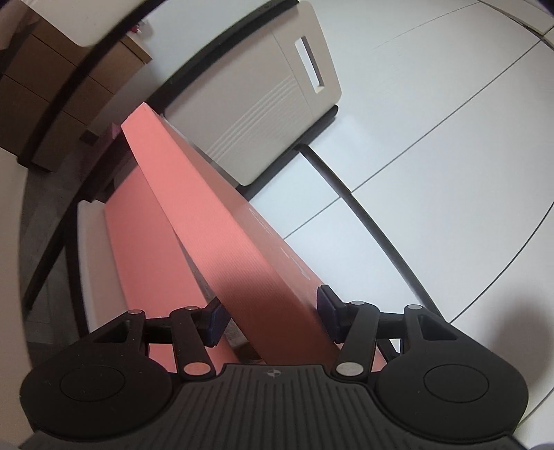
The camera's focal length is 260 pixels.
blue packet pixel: Not visible.
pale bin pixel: <277, 114>
